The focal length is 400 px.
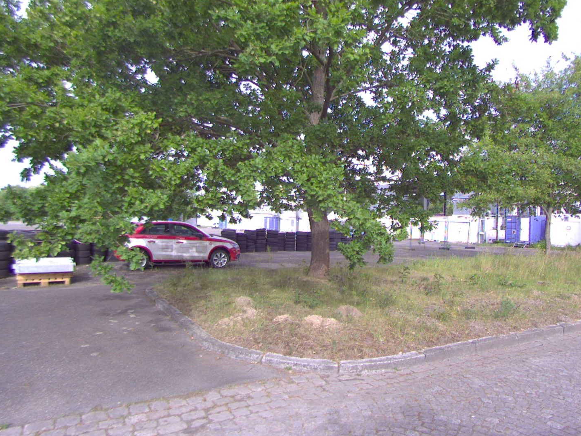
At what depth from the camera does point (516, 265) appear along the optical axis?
35.8 ft

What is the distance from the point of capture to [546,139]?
15.7 m

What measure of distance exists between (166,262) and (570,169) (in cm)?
1474

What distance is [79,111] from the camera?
4.57 meters

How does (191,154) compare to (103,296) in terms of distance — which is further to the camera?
(103,296)

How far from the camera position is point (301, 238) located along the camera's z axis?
868 inches

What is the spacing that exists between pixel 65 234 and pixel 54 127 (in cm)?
133

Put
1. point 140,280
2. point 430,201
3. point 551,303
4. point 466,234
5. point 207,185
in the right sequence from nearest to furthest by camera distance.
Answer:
point 207,185, point 551,303, point 140,280, point 430,201, point 466,234

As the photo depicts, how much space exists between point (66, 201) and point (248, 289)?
347 cm

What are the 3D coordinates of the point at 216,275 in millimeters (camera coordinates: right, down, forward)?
(-1638, 1218, 8992)

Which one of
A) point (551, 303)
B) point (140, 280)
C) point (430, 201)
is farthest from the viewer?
point (430, 201)

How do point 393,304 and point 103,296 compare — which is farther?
point 103,296

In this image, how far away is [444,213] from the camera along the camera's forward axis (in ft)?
151

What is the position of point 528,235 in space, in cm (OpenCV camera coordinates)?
(2182, 156, 3638)

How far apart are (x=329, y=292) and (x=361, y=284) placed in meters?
1.12

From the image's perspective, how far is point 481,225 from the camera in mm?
42253

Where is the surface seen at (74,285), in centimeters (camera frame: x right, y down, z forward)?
(-465, 141, 883)

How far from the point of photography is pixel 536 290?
26.7ft

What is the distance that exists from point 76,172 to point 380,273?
8288 mm

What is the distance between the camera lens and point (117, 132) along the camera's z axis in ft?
14.1

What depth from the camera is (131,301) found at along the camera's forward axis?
7.42 m

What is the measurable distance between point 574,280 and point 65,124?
35.8ft

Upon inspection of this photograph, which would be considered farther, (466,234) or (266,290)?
(466,234)
